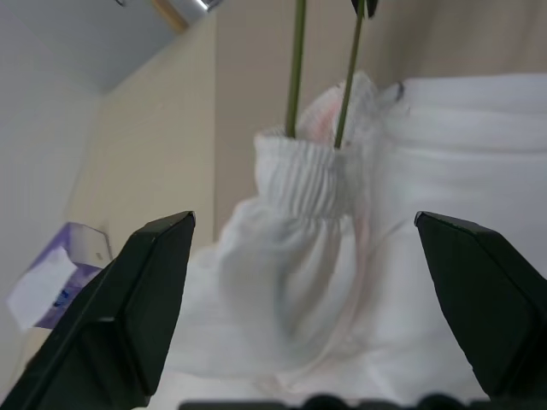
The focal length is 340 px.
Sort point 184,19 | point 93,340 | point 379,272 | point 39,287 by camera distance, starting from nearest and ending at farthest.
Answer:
point 93,340, point 379,272, point 39,287, point 184,19

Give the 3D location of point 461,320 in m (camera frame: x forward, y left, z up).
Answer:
(0.081, -0.047, -0.028)

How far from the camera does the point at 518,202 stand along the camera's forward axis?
0.21 m

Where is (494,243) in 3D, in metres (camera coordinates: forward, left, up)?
(0.074, -0.050, -0.008)

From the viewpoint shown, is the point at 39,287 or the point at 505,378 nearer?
the point at 505,378

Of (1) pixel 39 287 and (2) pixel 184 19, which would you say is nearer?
(1) pixel 39 287

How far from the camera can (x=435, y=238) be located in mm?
94

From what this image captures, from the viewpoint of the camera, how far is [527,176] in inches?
8.25

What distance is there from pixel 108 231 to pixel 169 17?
0.51 m

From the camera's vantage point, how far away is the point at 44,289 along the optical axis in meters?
0.42

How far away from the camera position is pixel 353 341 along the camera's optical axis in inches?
8.46

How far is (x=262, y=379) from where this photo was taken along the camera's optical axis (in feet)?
0.74

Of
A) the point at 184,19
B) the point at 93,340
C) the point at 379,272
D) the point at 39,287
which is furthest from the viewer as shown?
the point at 184,19

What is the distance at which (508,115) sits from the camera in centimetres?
22.6

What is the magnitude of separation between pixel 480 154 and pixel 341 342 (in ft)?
0.53

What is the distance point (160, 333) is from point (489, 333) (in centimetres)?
7.1

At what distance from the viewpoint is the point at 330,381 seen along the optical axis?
212 millimetres

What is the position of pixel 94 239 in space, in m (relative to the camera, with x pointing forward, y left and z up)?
(0.488, 0.255, -0.048)

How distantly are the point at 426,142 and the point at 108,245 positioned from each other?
0.44 metres

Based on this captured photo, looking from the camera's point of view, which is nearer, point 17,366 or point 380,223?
point 380,223

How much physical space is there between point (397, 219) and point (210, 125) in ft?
1.02

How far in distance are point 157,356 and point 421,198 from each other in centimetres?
21.5

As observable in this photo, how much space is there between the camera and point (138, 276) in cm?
6.5
